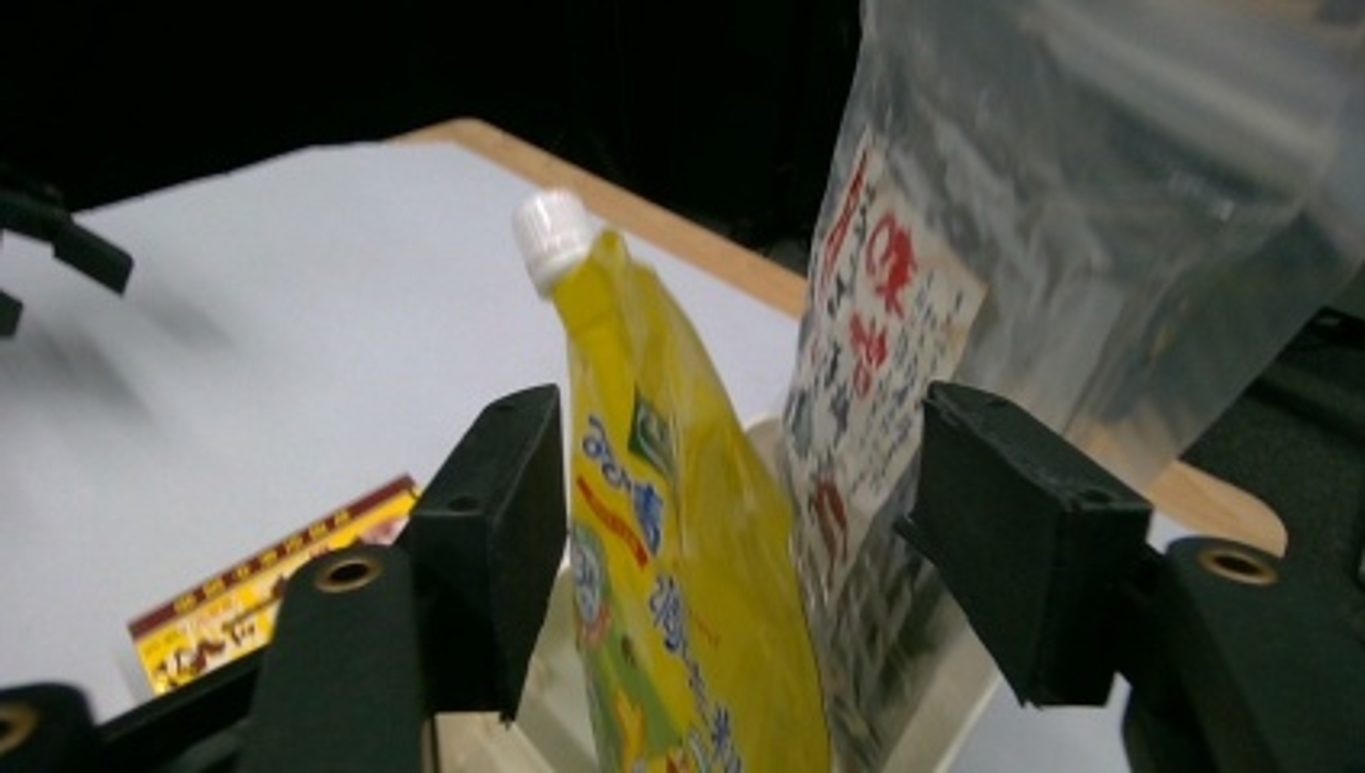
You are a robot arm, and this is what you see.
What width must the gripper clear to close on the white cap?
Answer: 1.9 centimeters
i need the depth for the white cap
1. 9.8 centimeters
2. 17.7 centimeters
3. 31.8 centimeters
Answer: 2
